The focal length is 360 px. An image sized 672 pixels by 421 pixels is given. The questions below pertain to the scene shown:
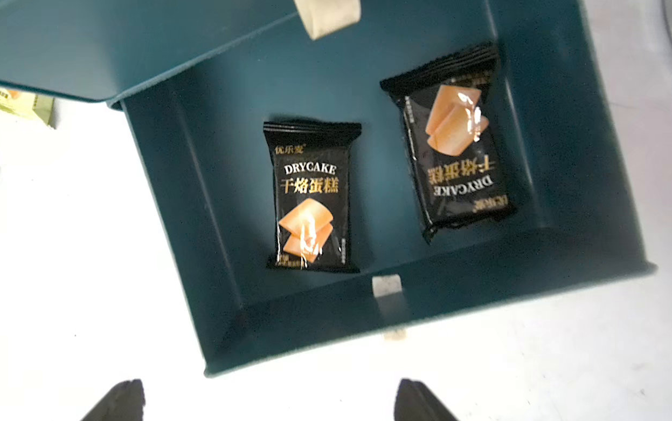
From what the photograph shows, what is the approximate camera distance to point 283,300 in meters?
0.221

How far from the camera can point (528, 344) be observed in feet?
0.752

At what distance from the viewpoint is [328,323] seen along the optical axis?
185 mm

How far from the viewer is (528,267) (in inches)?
7.40

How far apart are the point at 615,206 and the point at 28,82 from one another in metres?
0.220

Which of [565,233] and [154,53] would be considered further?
[565,233]

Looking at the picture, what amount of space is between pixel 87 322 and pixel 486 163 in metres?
0.265

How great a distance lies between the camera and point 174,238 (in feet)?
0.560

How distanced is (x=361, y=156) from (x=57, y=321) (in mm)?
233

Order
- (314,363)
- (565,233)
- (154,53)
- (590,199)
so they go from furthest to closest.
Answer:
1. (314,363)
2. (565,233)
3. (590,199)
4. (154,53)

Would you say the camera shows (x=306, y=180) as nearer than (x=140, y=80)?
No

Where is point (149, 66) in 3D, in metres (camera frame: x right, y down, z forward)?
(-0.068, -0.049, 0.120)

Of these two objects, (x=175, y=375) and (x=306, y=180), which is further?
(x=175, y=375)

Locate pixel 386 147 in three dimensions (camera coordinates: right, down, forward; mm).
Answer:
(27, -34, 216)

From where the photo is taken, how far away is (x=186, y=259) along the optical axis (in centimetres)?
17.8

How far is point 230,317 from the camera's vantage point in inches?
8.30

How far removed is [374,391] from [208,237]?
13.3 centimetres

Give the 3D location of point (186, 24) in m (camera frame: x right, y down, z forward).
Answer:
(-0.046, -0.053, 0.103)

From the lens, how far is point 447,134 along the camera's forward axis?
0.199 metres

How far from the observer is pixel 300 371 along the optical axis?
0.758 ft

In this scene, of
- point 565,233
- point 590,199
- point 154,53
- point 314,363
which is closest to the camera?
point 154,53

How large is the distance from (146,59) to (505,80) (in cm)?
18.2

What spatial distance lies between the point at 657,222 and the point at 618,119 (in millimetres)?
54
